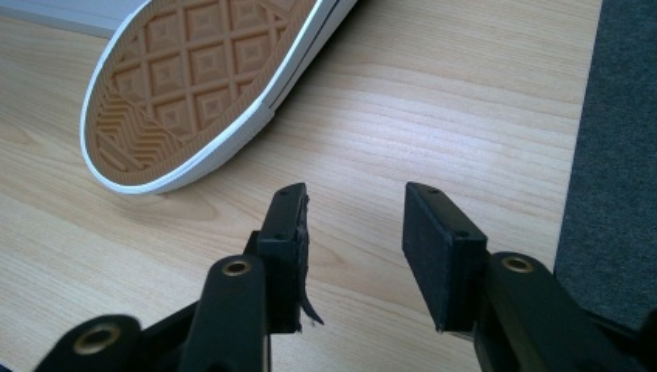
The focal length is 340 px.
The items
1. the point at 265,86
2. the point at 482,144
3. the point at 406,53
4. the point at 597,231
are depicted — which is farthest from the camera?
the point at 597,231

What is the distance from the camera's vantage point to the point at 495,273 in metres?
0.067

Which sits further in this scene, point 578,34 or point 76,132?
point 76,132

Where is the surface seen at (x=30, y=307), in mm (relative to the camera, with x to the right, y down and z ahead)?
(-174, 71, 196)

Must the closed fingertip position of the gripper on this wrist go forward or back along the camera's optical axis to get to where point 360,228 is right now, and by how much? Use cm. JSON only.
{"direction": "forward", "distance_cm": 7.4}

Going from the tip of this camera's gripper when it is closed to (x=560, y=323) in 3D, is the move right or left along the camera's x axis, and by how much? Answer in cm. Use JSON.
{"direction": "right", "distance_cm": 2.8}

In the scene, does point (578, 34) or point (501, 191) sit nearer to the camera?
point (501, 191)

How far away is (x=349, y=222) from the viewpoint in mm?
189

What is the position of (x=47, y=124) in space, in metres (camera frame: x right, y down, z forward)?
(-0.201, -0.044, 0.240)

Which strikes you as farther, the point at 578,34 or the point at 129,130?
the point at 578,34

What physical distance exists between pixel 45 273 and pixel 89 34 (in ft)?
0.603

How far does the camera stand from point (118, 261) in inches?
7.80

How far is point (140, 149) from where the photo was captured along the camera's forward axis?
0.586 feet

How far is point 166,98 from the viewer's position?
0.577 feet

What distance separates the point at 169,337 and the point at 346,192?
139 millimetres

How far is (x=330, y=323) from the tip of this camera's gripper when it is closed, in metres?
0.088

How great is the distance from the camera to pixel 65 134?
0.235 metres

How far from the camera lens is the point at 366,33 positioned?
230mm

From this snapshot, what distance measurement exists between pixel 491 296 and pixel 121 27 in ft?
0.702

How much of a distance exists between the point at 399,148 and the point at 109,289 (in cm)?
18.7

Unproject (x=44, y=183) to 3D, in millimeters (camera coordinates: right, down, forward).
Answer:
(-189, -1, 223)

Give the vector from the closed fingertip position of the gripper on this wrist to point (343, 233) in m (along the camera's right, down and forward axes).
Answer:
(0.000, 0.020, 0.075)

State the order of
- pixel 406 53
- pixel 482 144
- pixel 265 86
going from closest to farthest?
1. pixel 265 86
2. pixel 482 144
3. pixel 406 53

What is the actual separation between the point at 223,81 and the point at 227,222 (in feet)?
0.261

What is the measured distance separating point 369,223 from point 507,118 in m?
0.103

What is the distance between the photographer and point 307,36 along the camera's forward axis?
0.172 meters

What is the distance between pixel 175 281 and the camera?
19.0 centimetres
